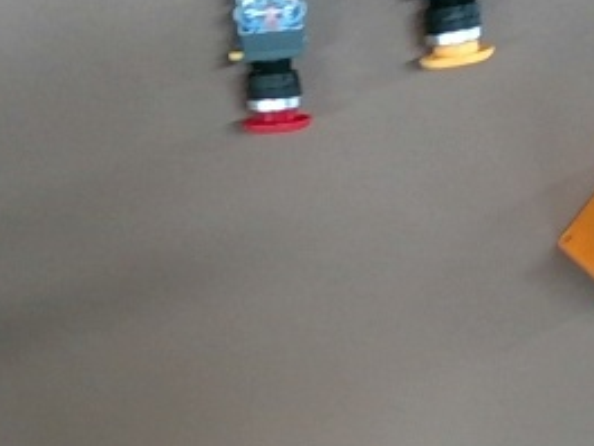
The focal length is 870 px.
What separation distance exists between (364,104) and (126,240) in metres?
0.156

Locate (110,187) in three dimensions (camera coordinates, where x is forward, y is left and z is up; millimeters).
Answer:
(488, 105, 20)

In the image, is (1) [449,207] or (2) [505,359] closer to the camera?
(1) [449,207]

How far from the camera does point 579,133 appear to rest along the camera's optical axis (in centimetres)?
51.2

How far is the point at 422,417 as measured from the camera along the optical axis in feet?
1.852

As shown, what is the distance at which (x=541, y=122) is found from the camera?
1.663ft

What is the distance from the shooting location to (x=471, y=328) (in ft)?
1.792

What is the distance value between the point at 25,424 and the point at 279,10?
29.7cm

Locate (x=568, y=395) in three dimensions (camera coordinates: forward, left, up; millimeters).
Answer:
(571, -179, -114)

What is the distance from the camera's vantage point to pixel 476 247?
52.8cm

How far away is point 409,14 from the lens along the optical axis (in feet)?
1.566

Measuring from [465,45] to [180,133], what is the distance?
0.159m

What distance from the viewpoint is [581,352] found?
22.12 inches

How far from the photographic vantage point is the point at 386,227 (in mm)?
517

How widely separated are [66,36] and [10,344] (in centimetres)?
18.6

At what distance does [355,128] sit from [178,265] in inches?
5.09

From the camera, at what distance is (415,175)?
0.508 meters

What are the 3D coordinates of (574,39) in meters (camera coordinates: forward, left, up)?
(0.493, -0.154, 0.101)

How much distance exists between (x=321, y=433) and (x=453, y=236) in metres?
0.155
